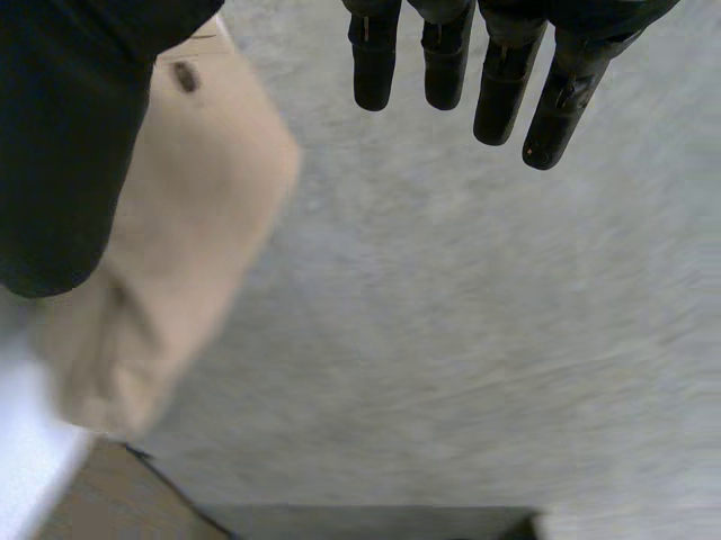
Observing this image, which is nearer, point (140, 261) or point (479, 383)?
point (140, 261)

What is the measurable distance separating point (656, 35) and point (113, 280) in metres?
0.567

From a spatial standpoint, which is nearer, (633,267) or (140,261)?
(140,261)

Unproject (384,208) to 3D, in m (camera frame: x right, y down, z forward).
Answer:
(0.038, -0.078, 0.599)

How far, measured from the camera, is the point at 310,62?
19.70 inches

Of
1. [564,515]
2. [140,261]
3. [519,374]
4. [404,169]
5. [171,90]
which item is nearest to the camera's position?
[140,261]

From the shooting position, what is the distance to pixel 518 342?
719mm

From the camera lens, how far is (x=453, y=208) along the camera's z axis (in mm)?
593

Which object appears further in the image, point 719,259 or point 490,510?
point 490,510

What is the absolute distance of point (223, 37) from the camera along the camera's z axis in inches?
10.70

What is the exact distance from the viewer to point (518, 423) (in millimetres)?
833

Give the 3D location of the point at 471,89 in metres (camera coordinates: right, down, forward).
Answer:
(0.131, -0.203, 0.505)

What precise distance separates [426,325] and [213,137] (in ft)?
1.786

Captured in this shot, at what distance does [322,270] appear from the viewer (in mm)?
663

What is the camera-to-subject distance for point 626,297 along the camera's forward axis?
655mm

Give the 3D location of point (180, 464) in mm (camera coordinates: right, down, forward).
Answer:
(-396, 446, 992)

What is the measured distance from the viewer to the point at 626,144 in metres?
0.531

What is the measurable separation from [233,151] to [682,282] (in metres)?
0.672

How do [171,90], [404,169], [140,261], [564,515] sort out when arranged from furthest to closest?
[564,515]
[404,169]
[171,90]
[140,261]

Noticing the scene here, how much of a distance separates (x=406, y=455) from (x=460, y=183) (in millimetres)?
603

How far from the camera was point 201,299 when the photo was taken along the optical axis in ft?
0.582

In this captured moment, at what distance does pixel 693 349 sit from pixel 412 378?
451mm

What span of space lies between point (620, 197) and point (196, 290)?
57.0cm
